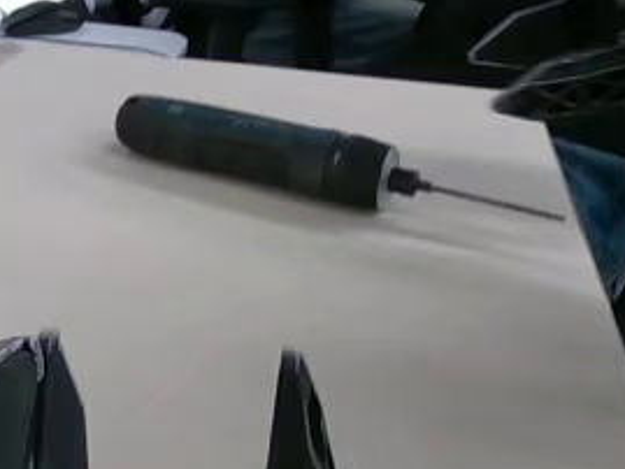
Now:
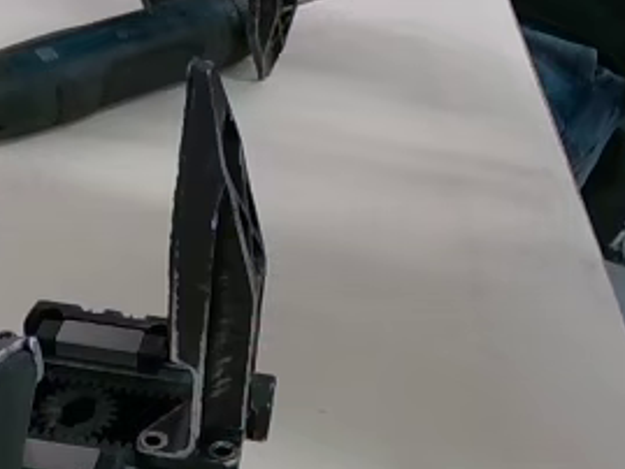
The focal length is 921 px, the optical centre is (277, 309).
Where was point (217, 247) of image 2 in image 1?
out of view
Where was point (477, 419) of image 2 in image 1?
out of view
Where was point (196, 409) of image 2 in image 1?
out of view
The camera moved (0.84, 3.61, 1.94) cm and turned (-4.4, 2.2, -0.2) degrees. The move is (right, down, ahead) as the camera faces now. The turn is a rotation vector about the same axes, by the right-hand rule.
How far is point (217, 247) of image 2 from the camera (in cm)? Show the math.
Match in image 1: out of view, so can't triangulate
Depth by eye ≈ 15.8 cm
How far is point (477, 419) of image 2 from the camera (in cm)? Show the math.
Match in image 1: out of view, so can't triangulate
Depth by eye ≈ 28.5 cm
